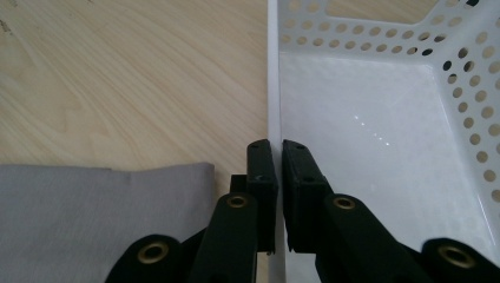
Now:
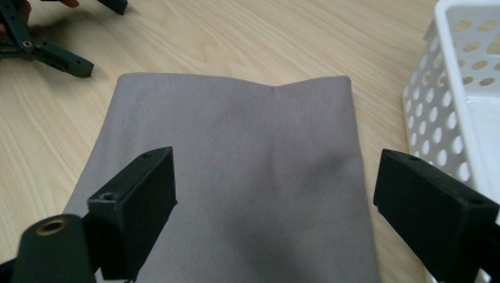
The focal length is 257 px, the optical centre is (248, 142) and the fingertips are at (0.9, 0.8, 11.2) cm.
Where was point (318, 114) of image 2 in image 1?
[169, 215]
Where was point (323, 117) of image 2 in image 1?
[173, 219]
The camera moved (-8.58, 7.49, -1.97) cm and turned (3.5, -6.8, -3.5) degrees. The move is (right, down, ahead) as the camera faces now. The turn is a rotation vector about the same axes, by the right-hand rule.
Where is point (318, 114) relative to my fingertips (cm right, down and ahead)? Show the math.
Match in image 1: (169, 215)
Lens distortion: small
Without the rotation = (169, 215) rotated by (-3.5, 6.8, 3.5) degrees = (196, 226)
Parallax in x = 196 - 318 = -122 px
Pixels from centre = 196 - 248 = -52 px
Depth = (focal length · move right - pixels from centre · move ahead) / parallax = (257 · (-8.58) - (-52) · (-1.97)) / (-122) = (-2205.06 - 102.44) / (-122) = -2307.5 / (-122) = 18.9 cm
Right of the camera = (x - centre x) · depth / focal length = (318 - 248) · 18.9 / 257 = 5.1 cm
Down from the camera = (y - centre y) · depth / focal length = (114 - 142) · 18.9 / 257 = -2.1 cm
Offset = (right, down, depth) - fingertips = (5.1, -2.1, 18.9) - (0.9, 0.8, 11.2) = (4.2, -2.9, 7.7) cm
Between the fingers? no
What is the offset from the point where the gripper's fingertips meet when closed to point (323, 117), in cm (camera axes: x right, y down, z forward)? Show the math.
Match in image 1: (173, 219)
Lens distortion: small
Without the rotation = (173, 219) rotated by (-3.5, 6.8, 3.5) degrees = (199, 230)
Parallax in x = 199 - 323 = -124 px
Pixels from centre = 199 - 248 = -49 px
Depth = (focal length · move right - pixels from centre · move ahead) / parallax = (257 · (-8.58) - (-49) · (-1.97)) / (-124) = (-2205.06 - 96.53) / (-124) = -2301.59 / (-124) = 18.6 cm
Right of the camera = (x - centre x) · depth / focal length = (323 - 248) · 18.6 / 257 = 5.4 cm
Down from the camera = (y - centre y) · depth / focal length = (117 - 142) · 18.6 / 257 = -1.8 cm
Offset = (right, down, depth) - fingertips = (5.4, -1.8, 18.6) - (0.9, 0.8, 11.2) = (4.5, -2.6, 7.4) cm
Between the fingers? no
